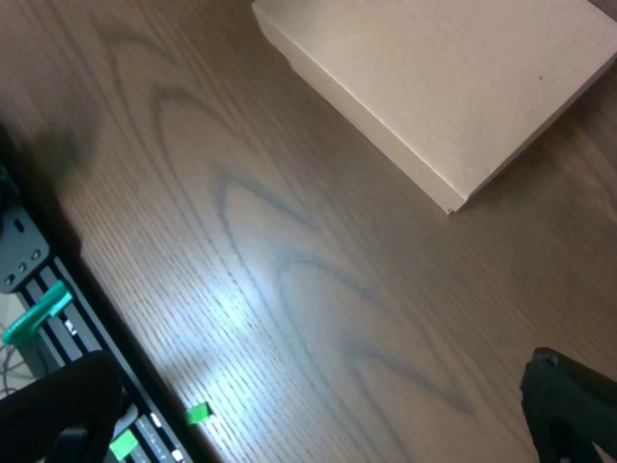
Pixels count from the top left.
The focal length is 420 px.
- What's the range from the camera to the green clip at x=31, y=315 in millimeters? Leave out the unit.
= 385
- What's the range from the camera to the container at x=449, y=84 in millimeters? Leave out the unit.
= 251
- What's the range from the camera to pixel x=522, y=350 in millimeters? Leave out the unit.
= 322
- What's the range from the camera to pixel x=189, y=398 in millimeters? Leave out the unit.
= 379
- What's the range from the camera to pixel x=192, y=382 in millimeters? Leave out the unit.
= 380
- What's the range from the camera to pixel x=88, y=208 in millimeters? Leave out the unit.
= 420
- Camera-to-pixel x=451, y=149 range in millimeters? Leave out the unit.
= 247
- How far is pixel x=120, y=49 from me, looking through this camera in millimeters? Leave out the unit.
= 427
